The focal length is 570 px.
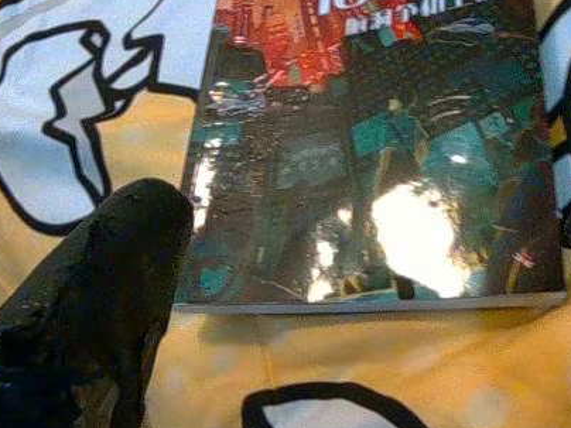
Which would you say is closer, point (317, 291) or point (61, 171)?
point (317, 291)

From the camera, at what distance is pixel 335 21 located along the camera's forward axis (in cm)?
22.6

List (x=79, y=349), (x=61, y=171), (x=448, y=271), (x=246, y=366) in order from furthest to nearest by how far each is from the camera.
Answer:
1. (x=61, y=171)
2. (x=246, y=366)
3. (x=448, y=271)
4. (x=79, y=349)

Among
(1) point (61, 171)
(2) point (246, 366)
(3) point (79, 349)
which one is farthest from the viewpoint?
(1) point (61, 171)

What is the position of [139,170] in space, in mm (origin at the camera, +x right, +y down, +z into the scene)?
(-63, -19, 252)

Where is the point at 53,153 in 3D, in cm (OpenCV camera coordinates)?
(-10.9, -2.9, 27.8)

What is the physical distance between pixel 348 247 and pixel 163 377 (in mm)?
98

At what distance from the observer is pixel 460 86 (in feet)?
0.611

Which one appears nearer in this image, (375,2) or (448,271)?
(448,271)

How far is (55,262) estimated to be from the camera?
0.244ft

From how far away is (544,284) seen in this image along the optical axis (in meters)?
0.149

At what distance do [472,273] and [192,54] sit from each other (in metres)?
0.169

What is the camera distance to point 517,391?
0.476 feet

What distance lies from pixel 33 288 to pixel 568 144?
15.7 centimetres

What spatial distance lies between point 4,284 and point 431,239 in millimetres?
242

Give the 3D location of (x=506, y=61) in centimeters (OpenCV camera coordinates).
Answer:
(7.3, -5.1, 18.0)

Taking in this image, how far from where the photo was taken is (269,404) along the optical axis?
19.3 cm

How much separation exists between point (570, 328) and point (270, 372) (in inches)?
3.82

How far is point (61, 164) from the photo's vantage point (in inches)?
10.84

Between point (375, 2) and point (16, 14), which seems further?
point (16, 14)

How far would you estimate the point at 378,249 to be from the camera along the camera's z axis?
0.180 m

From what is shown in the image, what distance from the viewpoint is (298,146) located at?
0.212 metres

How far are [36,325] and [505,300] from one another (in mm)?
126
